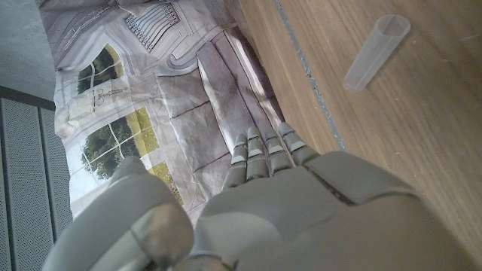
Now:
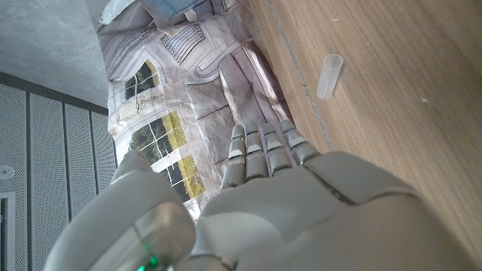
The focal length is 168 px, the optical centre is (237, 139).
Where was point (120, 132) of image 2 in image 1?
[71, 134]
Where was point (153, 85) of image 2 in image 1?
[115, 76]
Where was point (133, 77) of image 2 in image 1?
[90, 66]
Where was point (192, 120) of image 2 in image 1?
[165, 119]
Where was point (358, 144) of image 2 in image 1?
[411, 159]
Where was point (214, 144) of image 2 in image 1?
[193, 148]
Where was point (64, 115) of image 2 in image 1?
[1, 114]
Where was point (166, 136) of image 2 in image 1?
[132, 139]
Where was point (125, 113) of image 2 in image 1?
[77, 110]
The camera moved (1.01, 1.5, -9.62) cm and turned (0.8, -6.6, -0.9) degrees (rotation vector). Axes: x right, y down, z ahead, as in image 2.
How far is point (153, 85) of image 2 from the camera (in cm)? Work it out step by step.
Match in image 1: (115, 76)
Lens distortion: small
Corrected for the turn = (115, 76) rotated by (-0.8, 6.6, 0.9) degrees = (144, 81)
Shift in x = 144 - 153 = -9 px, too small to triangulate
Depth ≈ 80.3 cm
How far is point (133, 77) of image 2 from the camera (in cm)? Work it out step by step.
Match in image 1: (90, 66)
Lens distortion: small, but non-square pixels can throw off triangulation
Depth ≈ 86.9 cm
